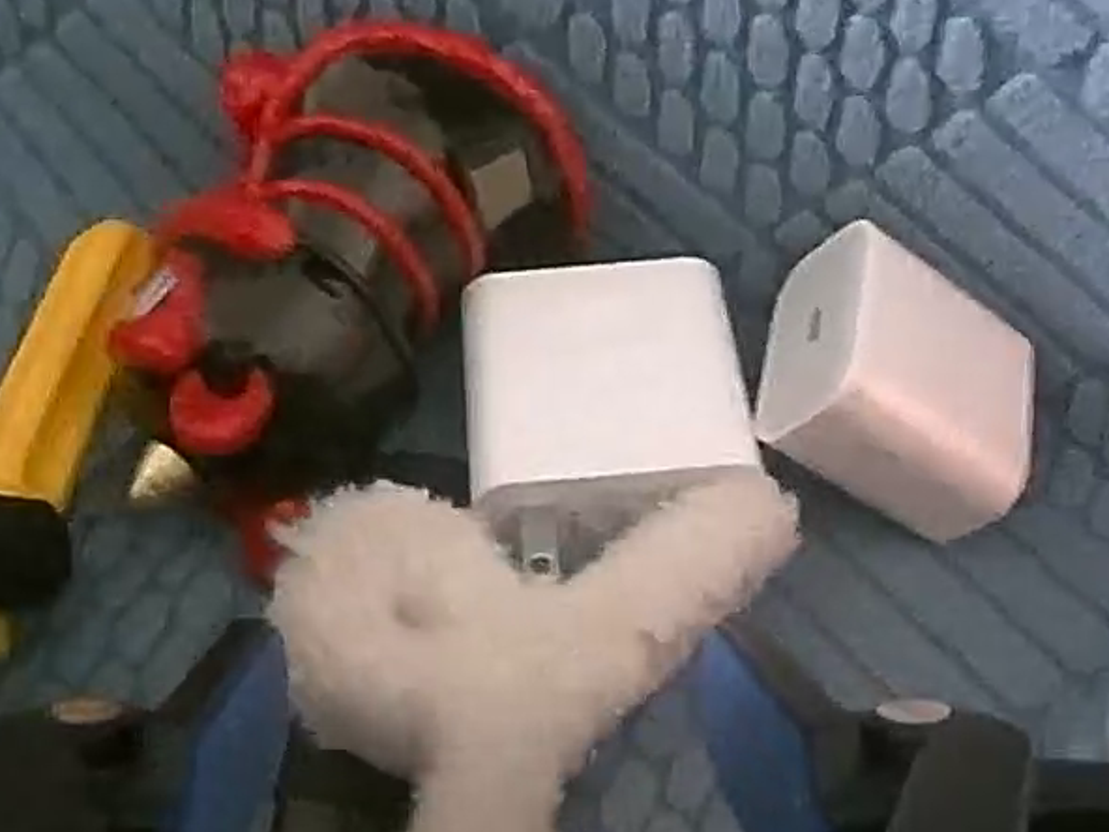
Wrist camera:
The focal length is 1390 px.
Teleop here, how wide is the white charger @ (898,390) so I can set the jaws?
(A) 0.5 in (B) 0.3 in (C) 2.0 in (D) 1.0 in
C

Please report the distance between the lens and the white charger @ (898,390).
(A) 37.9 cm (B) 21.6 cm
B

